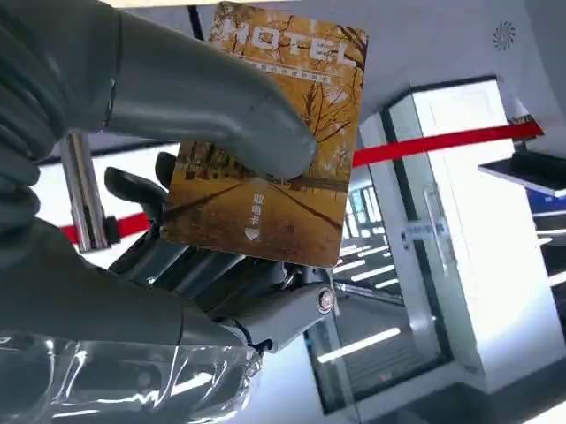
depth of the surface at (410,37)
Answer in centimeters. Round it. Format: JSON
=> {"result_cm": 234}
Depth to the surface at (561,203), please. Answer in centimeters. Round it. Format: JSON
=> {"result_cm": 792}
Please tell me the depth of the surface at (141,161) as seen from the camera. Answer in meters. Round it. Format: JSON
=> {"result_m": 2.92}
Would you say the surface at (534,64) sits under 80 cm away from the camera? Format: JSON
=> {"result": false}
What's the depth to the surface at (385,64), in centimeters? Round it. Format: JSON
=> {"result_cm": 268}
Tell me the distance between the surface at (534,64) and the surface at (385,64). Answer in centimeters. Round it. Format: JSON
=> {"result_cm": 165}
